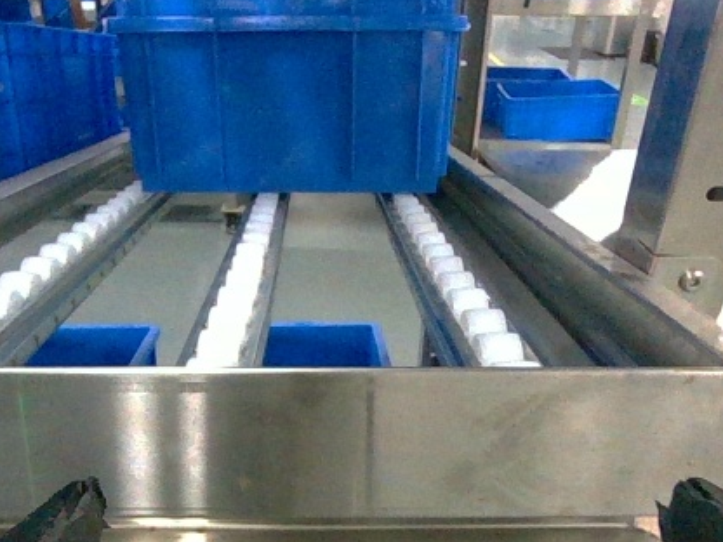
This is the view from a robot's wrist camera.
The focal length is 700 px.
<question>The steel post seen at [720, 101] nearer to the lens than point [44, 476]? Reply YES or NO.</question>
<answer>NO.</answer>
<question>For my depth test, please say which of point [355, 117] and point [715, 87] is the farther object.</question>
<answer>Point [355, 117].</answer>
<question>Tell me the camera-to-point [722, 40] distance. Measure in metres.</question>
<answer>0.344 m.</answer>
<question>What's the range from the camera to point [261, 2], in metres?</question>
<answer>0.676 m.</answer>
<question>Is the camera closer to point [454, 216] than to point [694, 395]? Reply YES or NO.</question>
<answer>NO.</answer>
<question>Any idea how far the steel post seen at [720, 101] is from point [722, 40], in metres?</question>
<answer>0.028 m.</answer>
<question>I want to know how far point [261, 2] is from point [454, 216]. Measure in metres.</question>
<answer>0.271 m.</answer>
